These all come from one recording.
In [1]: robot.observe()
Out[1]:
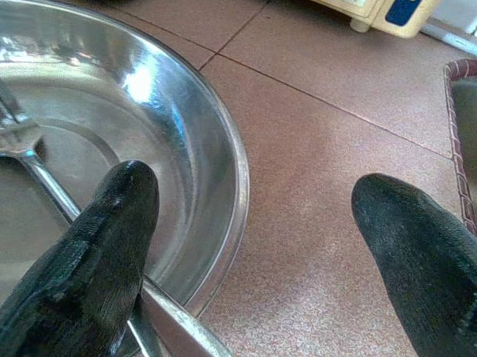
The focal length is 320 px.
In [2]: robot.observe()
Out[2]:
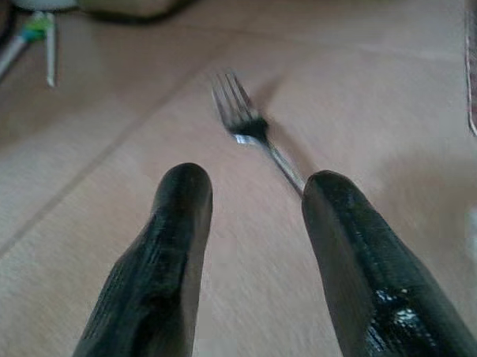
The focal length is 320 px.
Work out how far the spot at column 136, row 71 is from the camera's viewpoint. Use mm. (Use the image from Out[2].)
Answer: The spot at column 136, row 71 sits about 257 mm away.
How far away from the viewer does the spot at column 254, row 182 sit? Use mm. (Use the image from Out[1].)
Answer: Its depth is about 171 mm.
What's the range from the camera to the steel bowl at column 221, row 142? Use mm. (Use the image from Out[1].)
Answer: Looks like 142 mm.
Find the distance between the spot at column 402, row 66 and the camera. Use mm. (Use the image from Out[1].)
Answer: The camera is 291 mm from the spot at column 402, row 66.
